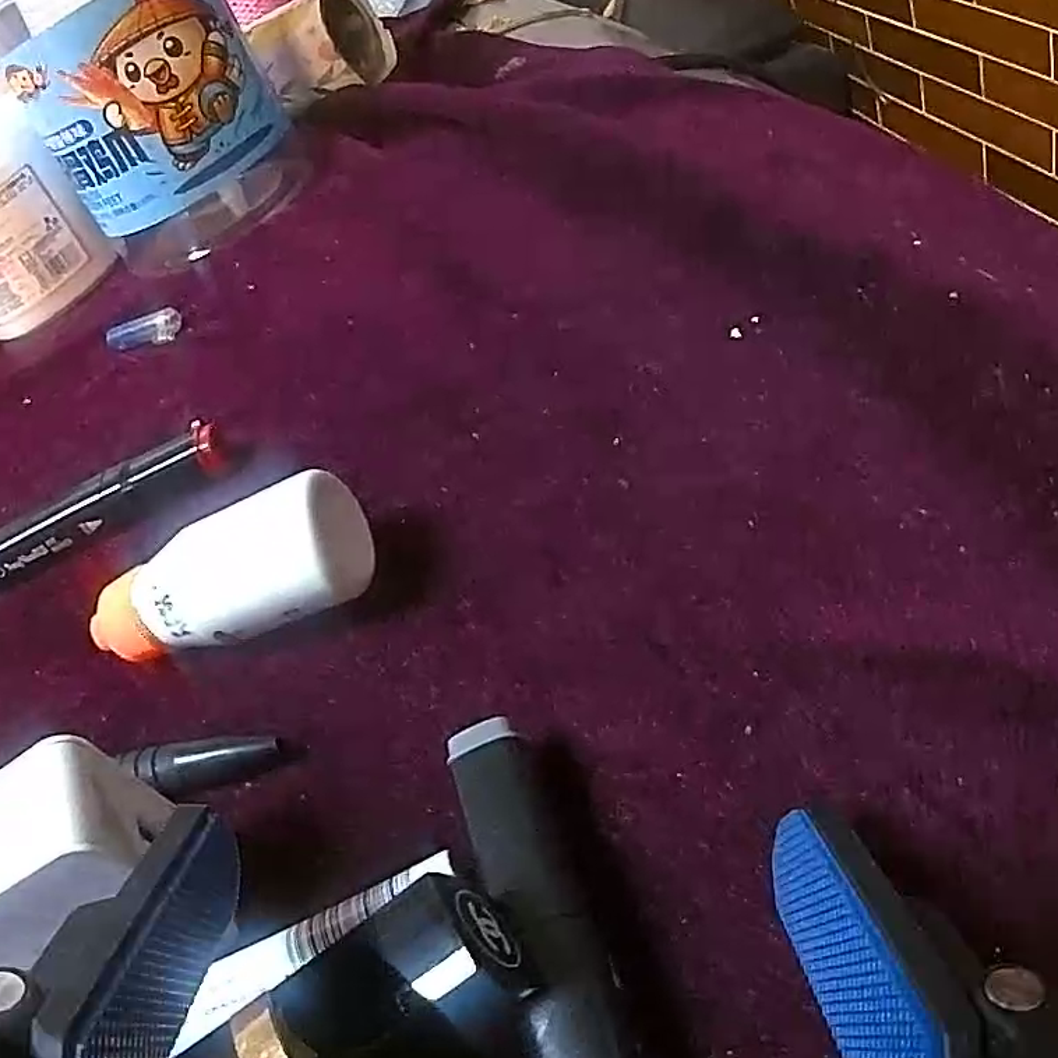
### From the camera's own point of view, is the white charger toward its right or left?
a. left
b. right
a.

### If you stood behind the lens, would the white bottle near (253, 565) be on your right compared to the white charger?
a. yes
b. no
a.

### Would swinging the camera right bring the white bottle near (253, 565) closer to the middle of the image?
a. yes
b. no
b.

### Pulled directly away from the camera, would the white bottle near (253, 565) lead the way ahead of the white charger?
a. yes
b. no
a.

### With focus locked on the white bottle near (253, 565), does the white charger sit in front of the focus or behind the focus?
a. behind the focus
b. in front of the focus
b.

